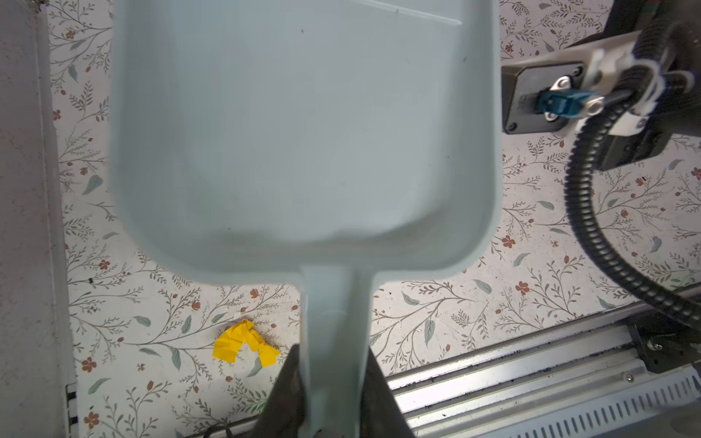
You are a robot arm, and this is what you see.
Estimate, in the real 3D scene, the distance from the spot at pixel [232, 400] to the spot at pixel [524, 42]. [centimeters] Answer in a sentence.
The spot at pixel [232, 400] and the spot at pixel [524, 42] sit about 69.0 centimeters from each other.
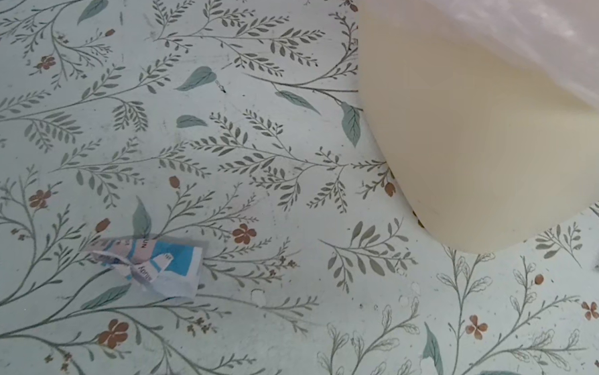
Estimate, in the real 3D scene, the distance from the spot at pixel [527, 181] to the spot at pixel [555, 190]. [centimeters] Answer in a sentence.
The spot at pixel [527, 181] and the spot at pixel [555, 190] sit about 2.5 centimeters from each other.
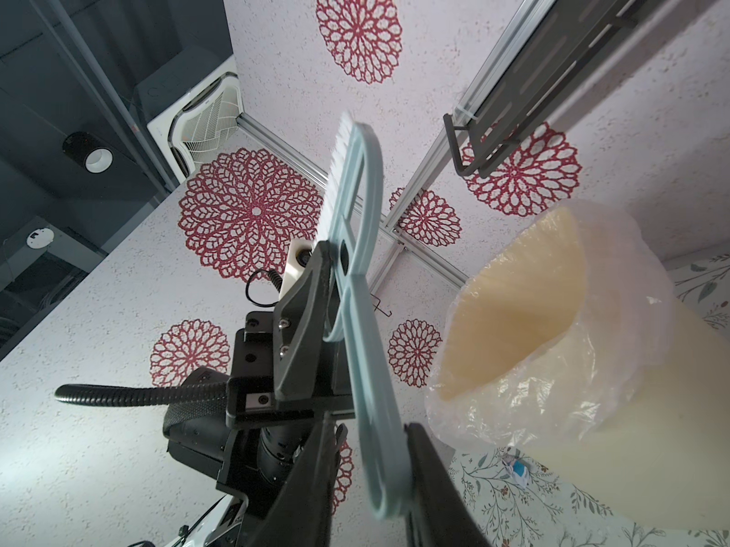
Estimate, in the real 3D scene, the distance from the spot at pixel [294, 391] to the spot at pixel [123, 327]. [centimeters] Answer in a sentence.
The spot at pixel [294, 391] and the spot at pixel [123, 327] sit about 74.9 centimeters from each other.
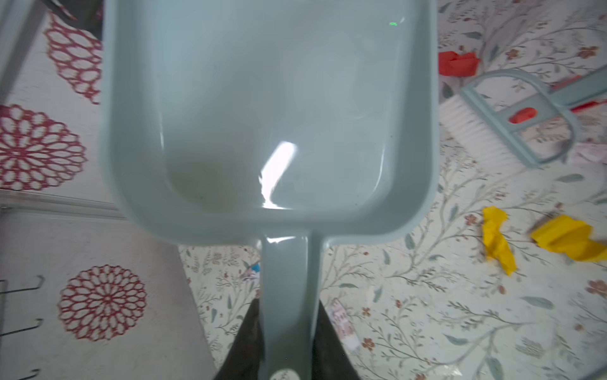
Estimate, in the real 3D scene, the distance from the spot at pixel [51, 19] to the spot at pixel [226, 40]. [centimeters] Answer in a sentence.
The spot at pixel [51, 19] and the spot at pixel [226, 40] sit about 47.9 centimeters from each other.
